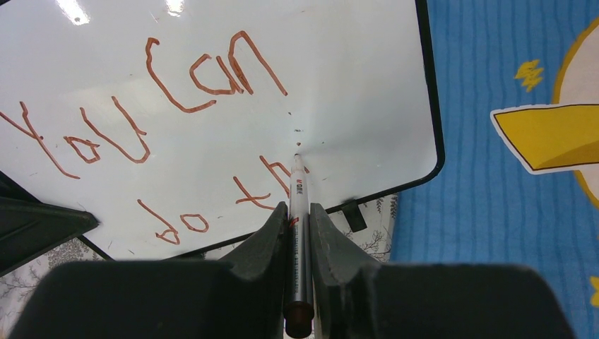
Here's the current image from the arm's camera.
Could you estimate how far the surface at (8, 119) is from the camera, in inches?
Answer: 7.4
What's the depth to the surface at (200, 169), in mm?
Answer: 217
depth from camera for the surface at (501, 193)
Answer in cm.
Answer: 23.9
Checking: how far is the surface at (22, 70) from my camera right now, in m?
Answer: 0.172
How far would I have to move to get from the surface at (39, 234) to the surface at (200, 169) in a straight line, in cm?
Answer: 13.7
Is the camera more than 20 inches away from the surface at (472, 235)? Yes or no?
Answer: No
